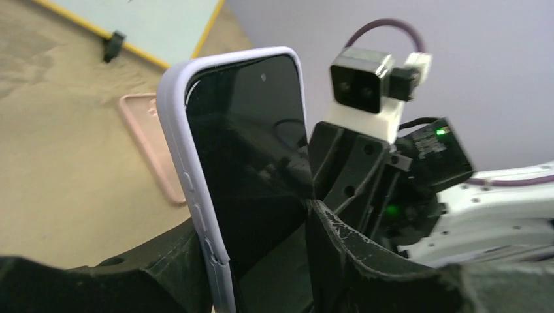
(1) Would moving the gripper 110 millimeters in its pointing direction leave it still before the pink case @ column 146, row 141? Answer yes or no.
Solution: Yes.
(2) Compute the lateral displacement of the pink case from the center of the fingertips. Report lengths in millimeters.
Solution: 159 left
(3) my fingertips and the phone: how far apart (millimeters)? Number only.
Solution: 39
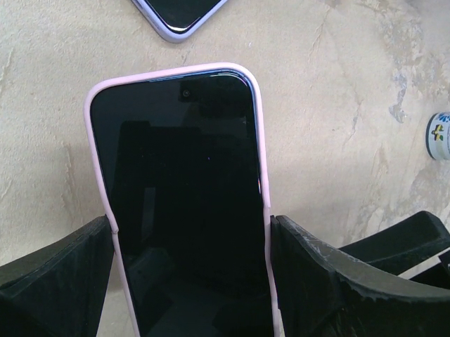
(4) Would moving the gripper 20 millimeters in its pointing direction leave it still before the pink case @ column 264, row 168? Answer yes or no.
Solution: No.
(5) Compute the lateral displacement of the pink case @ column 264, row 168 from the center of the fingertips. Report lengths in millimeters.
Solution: 31 right
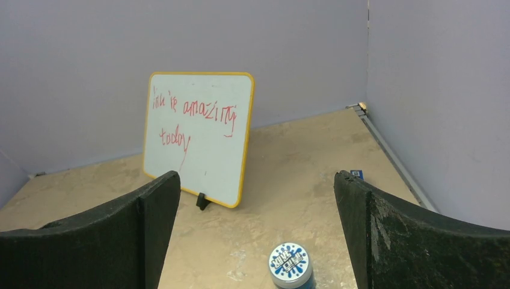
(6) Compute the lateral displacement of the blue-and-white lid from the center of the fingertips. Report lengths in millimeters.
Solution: 45 right
